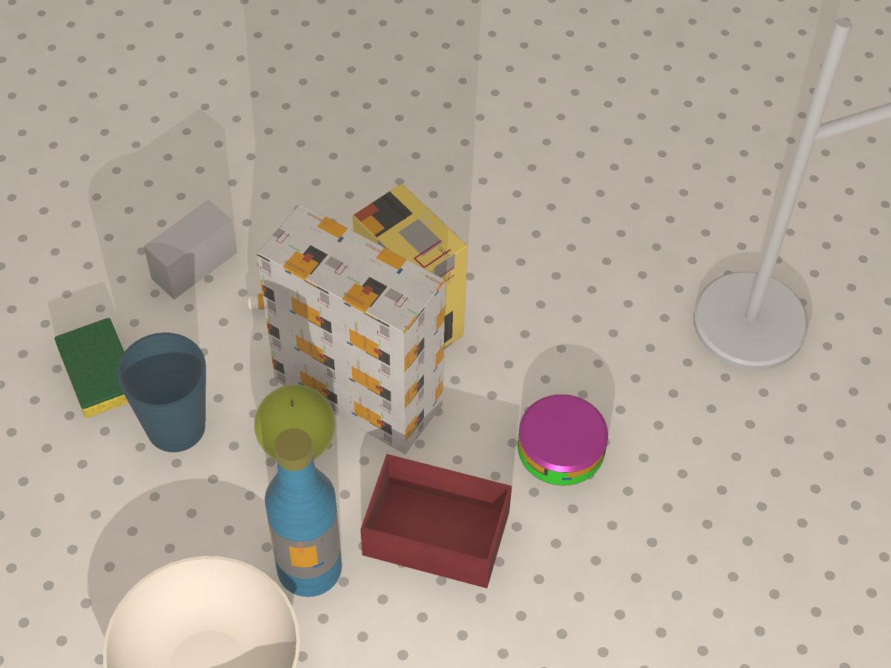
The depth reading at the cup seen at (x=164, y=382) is 5 feet.
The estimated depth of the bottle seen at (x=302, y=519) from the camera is 4 feet.
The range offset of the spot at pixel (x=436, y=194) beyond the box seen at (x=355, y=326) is 1 foot.
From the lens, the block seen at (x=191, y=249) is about 5 feet away.
